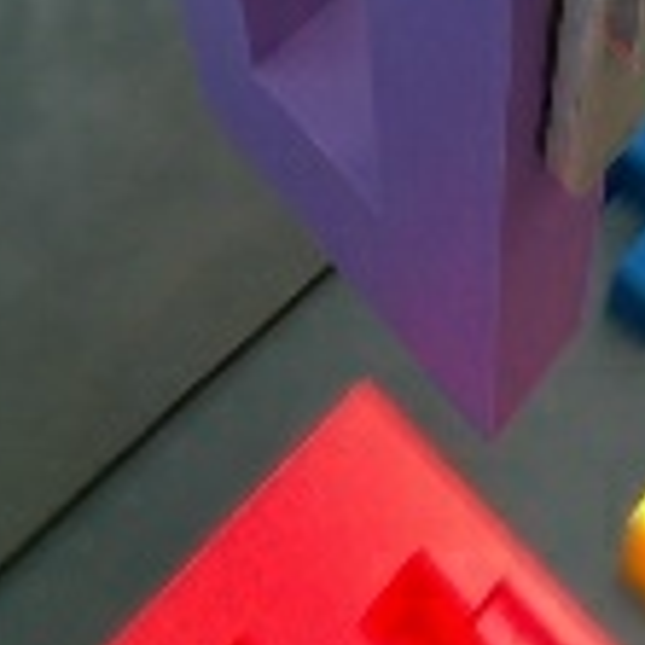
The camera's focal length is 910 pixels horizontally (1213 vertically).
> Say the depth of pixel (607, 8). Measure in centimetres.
10.8
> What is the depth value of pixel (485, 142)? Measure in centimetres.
13.2
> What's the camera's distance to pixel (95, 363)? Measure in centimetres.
46.3
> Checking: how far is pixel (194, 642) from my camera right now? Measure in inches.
14.5
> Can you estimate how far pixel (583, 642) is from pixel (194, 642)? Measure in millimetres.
153
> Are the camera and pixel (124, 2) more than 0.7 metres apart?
no
